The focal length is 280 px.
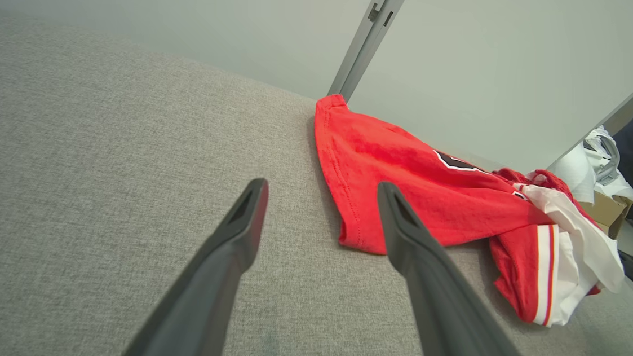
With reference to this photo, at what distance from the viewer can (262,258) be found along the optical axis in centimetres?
18.1

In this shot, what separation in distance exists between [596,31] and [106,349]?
110.6 centimetres

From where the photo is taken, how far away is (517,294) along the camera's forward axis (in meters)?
0.227

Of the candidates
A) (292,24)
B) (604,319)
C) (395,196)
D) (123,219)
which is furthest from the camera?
(292,24)

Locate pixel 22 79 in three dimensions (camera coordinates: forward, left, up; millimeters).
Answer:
(203, 232, 78)

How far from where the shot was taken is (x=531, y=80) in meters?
0.770

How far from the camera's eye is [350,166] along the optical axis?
0.848ft

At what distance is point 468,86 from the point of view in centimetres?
76.2

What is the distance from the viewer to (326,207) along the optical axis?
0.776 ft

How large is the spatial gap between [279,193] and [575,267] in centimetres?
25.9

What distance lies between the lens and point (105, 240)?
0.150 meters

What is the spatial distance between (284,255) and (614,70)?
1.131 m

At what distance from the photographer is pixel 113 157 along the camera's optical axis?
7.39 inches

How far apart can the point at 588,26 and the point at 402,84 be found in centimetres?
49.5

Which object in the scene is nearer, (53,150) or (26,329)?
(26,329)

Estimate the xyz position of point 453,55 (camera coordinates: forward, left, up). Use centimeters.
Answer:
(70.0, -35.0, 31.2)

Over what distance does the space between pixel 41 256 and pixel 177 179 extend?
0.276 ft

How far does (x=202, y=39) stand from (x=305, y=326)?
0.603 metres

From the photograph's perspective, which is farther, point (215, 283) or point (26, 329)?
point (26, 329)

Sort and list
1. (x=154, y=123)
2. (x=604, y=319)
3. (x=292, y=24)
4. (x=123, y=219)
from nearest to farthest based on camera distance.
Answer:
1. (x=123, y=219)
2. (x=154, y=123)
3. (x=604, y=319)
4. (x=292, y=24)

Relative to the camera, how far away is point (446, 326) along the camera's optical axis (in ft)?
0.201

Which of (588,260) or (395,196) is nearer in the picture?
(395,196)

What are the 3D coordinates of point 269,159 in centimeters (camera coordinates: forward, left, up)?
(25.1, 4.2, 1.7)
